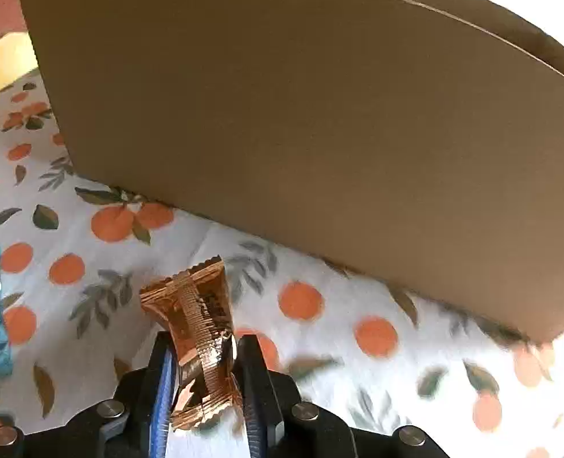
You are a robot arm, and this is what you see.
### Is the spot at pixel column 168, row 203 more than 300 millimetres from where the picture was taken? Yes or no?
No

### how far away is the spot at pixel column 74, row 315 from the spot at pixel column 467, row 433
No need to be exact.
The segment joining the spot at pixel column 467, row 433 and the spot at pixel column 74, row 315 has a length of 184 millimetres.

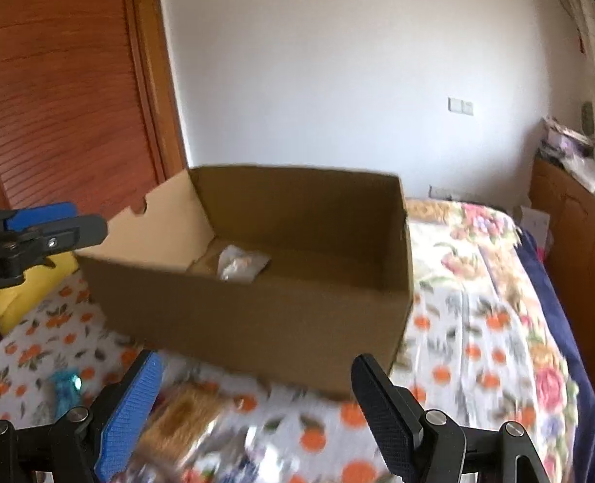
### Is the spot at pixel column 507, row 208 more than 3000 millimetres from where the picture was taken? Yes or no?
No

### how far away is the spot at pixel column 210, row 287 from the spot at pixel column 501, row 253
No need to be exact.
The segment joining the spot at pixel column 501, row 253 and the spot at pixel column 210, row 287 has a length of 1029 millimetres.

